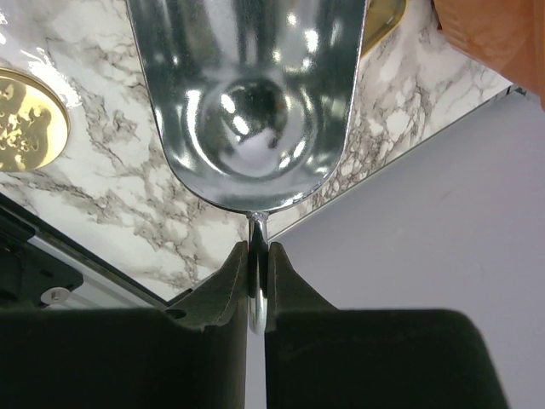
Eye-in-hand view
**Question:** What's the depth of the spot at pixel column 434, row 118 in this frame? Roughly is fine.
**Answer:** It's about 0.52 m away.

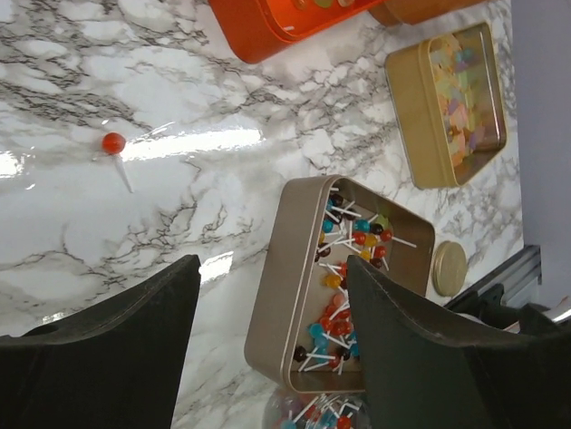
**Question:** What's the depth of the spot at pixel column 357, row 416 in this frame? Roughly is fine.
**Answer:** It's about 0.34 m away.

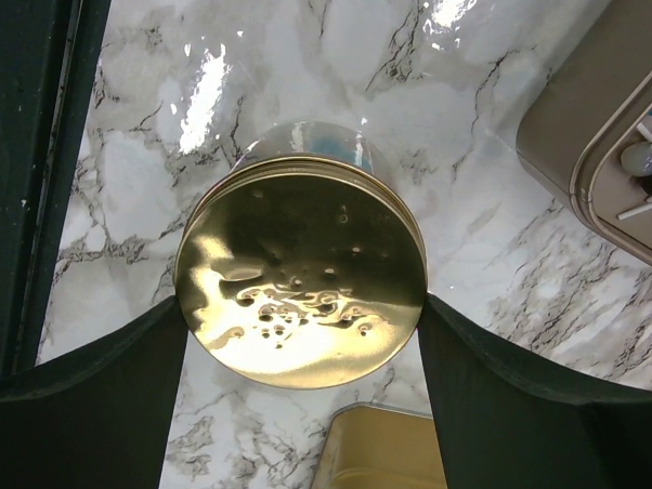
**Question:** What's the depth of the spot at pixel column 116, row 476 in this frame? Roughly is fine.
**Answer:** It's about 0.09 m away.

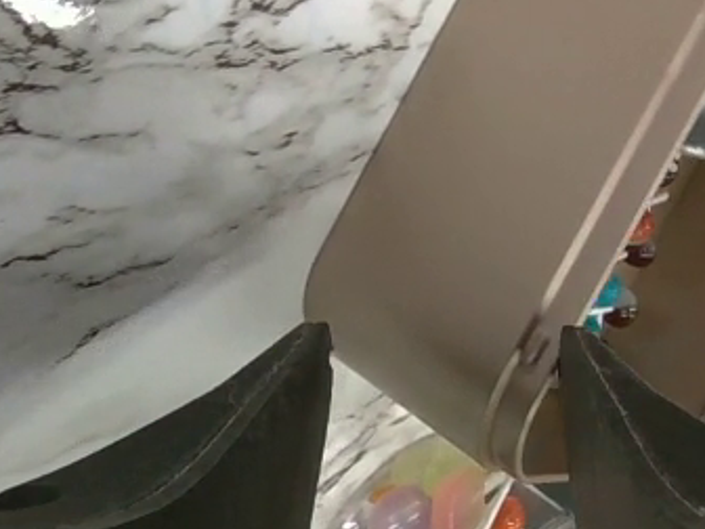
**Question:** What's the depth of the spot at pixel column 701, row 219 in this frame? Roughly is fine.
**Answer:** It's about 0.31 m away.

